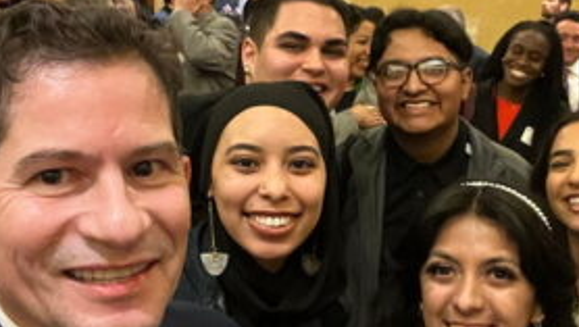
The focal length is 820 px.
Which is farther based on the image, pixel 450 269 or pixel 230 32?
pixel 230 32

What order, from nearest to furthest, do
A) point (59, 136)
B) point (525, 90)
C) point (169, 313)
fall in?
point (59, 136)
point (169, 313)
point (525, 90)

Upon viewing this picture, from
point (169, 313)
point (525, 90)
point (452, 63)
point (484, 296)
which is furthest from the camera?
point (525, 90)

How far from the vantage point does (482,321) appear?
175cm

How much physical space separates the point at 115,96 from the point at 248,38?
1.91 m

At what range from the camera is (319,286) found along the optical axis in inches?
82.2

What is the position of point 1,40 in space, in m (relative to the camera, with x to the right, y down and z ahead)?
(-0.35, -0.15, 1.01)

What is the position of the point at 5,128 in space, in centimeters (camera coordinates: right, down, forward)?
(-34, -4, 99)

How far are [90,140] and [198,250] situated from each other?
3.85ft

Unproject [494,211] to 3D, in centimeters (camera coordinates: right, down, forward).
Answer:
(46, 11, 182)

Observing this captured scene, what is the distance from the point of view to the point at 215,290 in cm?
208

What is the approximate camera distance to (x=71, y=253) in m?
0.98

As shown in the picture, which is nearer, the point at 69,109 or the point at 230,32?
the point at 69,109

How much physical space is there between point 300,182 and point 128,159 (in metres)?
1.04

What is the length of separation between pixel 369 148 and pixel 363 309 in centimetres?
58

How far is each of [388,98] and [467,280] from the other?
43.0 inches

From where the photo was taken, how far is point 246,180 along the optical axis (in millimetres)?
1997

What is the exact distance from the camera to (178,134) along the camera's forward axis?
114 centimetres

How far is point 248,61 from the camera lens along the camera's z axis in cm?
287

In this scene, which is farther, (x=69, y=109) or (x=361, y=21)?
(x=361, y=21)

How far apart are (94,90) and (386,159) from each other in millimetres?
1881

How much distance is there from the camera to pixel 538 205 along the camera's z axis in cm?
202

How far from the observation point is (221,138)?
6.81ft
